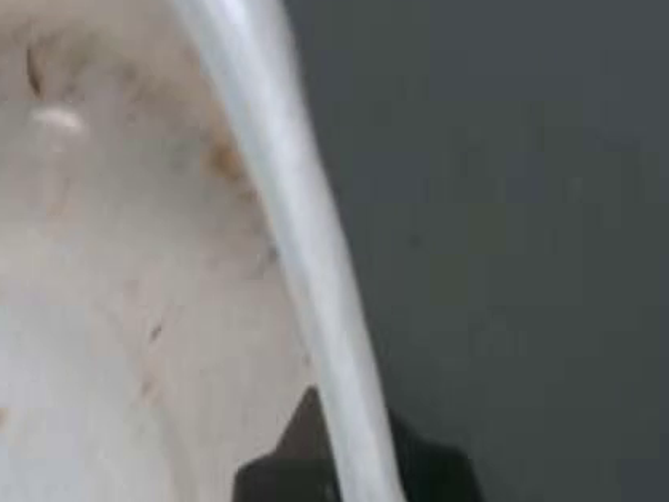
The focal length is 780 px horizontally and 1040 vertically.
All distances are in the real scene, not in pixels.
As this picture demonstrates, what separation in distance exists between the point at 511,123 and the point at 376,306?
0.164 feet

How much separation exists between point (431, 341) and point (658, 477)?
60 mm

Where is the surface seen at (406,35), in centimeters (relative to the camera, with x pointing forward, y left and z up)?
(21.1, -1.8, 4.1)

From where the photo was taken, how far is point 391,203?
0.702ft

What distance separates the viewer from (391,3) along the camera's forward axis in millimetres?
212

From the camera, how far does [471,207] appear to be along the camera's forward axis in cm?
20.6

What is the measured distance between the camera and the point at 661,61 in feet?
0.615

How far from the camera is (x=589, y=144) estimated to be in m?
0.194

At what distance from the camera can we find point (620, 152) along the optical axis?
0.192 m

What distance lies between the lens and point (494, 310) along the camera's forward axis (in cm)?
20.4

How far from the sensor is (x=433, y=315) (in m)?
0.210

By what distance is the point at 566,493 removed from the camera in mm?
199

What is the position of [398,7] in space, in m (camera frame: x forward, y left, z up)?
(0.212, -0.016, 0.047)

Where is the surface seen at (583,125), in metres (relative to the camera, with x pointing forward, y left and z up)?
(0.195, -0.059, 0.022)
